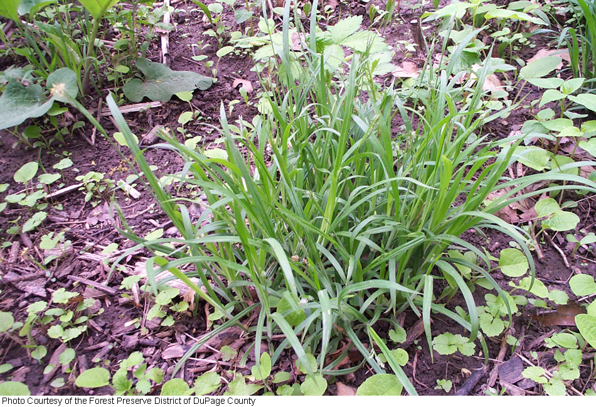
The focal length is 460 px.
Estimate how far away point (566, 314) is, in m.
0.51
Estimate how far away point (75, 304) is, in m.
0.53
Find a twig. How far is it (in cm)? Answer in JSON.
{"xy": [133, 108], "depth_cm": 75.3}
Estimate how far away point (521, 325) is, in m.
0.51
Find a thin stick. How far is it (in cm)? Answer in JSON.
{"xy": [93, 284], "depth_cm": 55.2}
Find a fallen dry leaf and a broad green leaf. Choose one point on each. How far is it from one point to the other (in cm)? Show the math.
Fallen dry leaf: pixel (561, 316), depth ≈ 51.3 cm
Broad green leaf: pixel (162, 82), depth ≈ 77.7 cm
Offset in the image plane ≈ 61.9 cm
Depth offset = 77.7 - 51.3 = 26.4 cm
Straight-line distance = √(offset in the image plane² + depth offset²) = √(61.9² + 26.4²) = 67.3 cm
